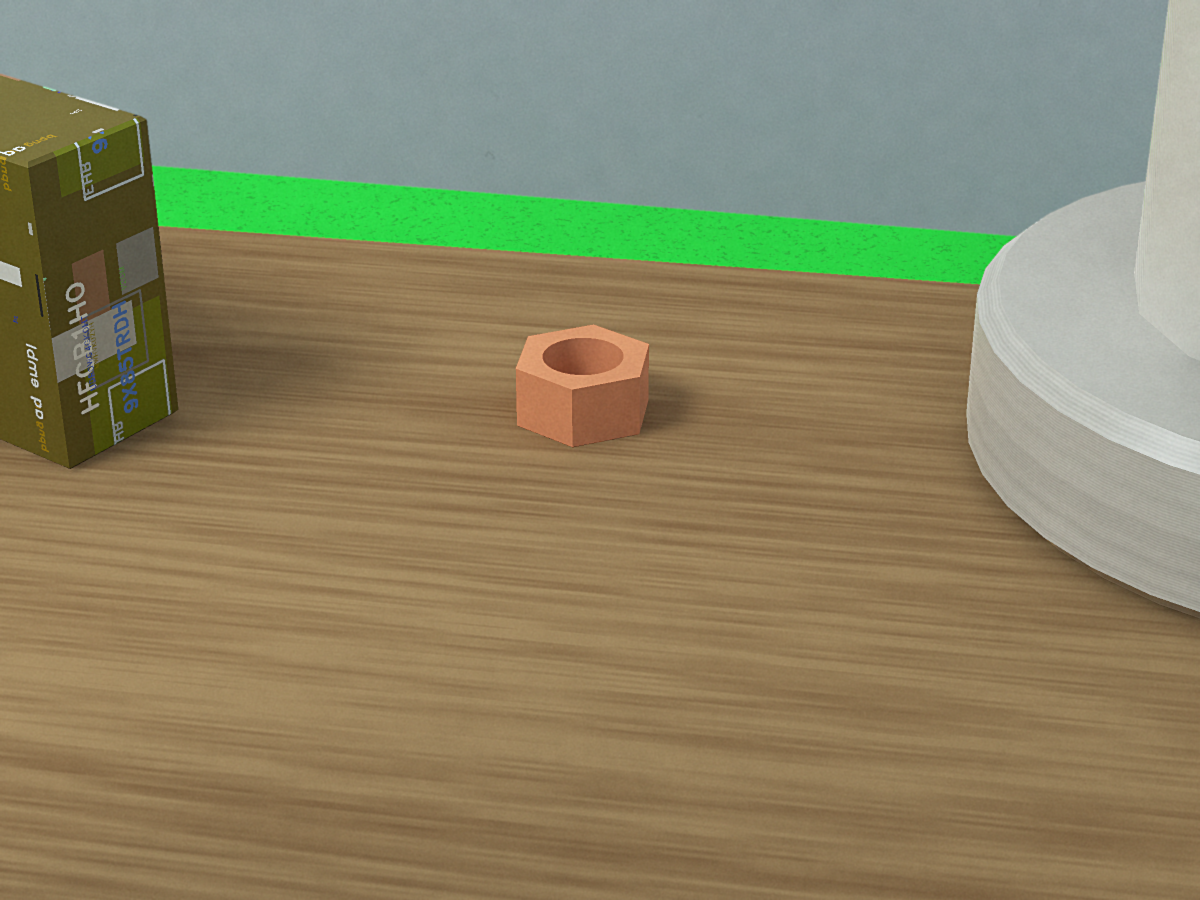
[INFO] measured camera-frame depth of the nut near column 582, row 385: 45.3 centimeters
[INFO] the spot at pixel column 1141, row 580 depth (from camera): 40.4 centimeters
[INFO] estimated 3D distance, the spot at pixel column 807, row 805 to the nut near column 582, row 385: 12.4 centimeters
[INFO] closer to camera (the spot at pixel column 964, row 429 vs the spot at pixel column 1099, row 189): the spot at pixel column 964, row 429
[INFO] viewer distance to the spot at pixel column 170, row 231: 55.3 centimeters
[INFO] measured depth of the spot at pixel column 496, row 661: 39.3 centimeters
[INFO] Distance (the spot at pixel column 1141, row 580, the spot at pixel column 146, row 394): 20.3 centimeters
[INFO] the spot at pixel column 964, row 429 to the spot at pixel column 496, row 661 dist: 12.5 centimeters
